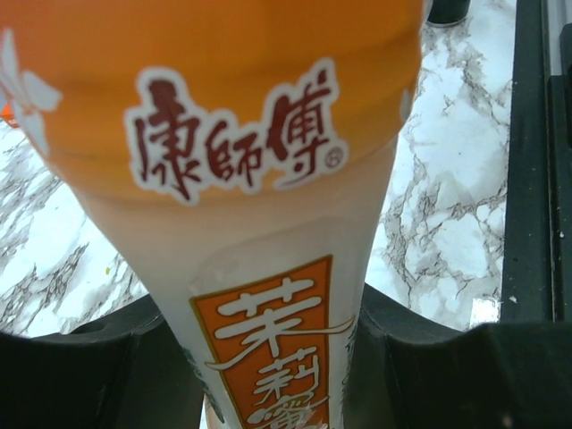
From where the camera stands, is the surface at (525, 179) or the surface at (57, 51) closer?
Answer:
The surface at (57, 51).
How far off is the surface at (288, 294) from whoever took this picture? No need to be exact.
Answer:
About 64 millimetres.
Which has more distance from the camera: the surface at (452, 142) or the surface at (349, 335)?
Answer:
The surface at (452, 142).
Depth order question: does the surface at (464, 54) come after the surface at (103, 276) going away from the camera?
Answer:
Yes.
